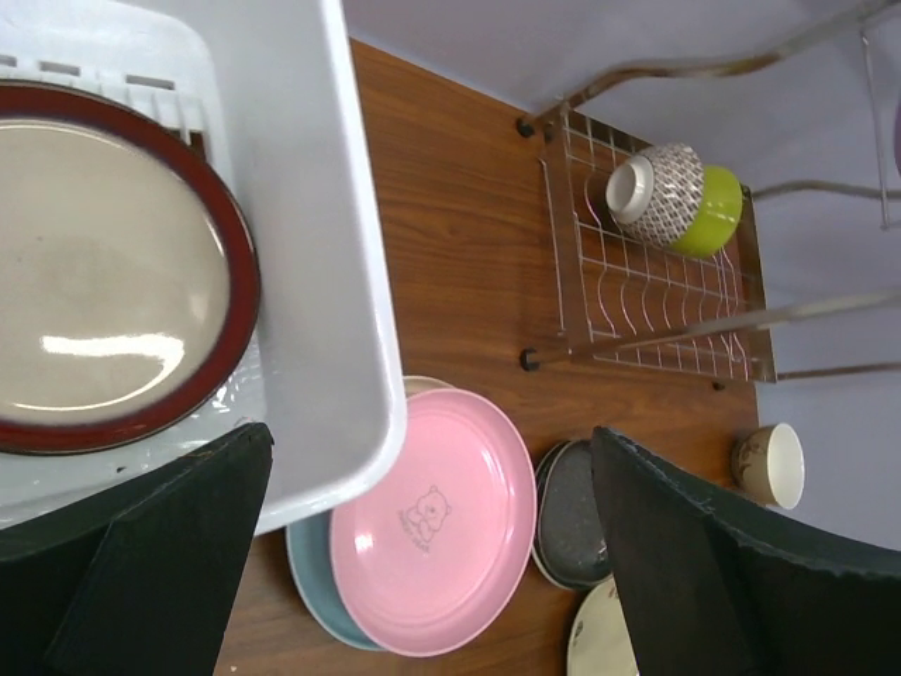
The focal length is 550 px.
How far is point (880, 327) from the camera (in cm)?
78.8
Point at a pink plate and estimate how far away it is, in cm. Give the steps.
Pixel: (430, 549)
Endpoints: (367, 635), (510, 424)
Apparent size = √((510 − 367)² + (635 − 424)²) = 255 px
True size ≈ 19.6 cm
Distance from the camera = focal length × true size / apparent size = 550 × 19.6 / 255 = 42.3 cm
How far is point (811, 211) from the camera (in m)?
0.798
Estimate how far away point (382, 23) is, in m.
0.483
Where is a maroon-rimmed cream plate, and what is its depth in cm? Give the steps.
Pixel: (130, 273)
Endpoints: (130, 110), (130, 441)
Apparent size = 441 − 110 = 331 px
True size ≈ 19.5 cm
Distance from the camera = focal length × true size / apparent size = 550 × 19.5 / 331 = 32.4 cm
